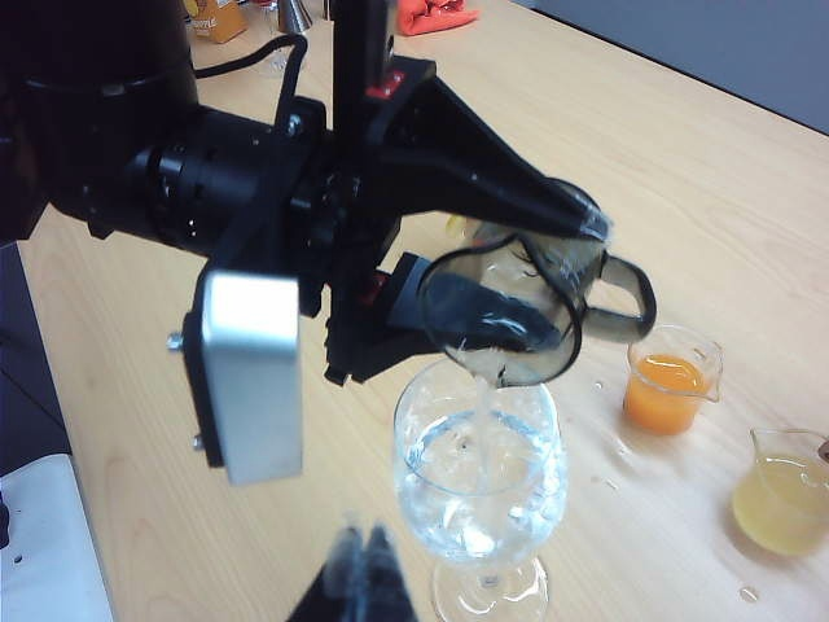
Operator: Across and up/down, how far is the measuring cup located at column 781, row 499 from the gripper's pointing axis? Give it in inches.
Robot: Right: 8.5 inches; down: 7.6 inches
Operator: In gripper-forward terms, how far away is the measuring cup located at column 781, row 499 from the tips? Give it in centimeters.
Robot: 17.9 centimeters
